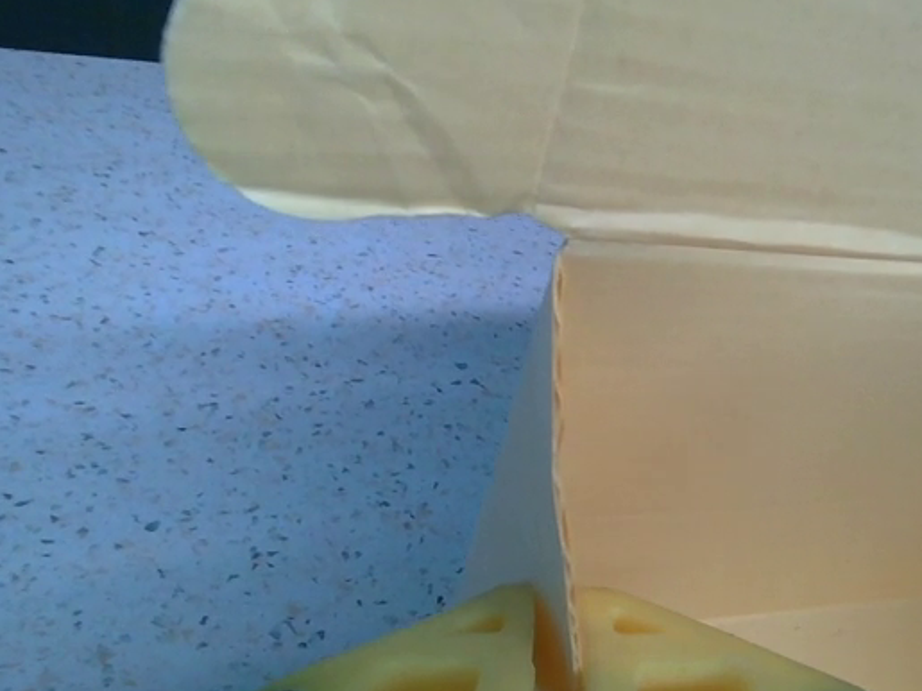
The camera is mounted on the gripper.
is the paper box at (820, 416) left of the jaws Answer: No
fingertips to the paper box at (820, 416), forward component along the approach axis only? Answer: About 25 millimetres
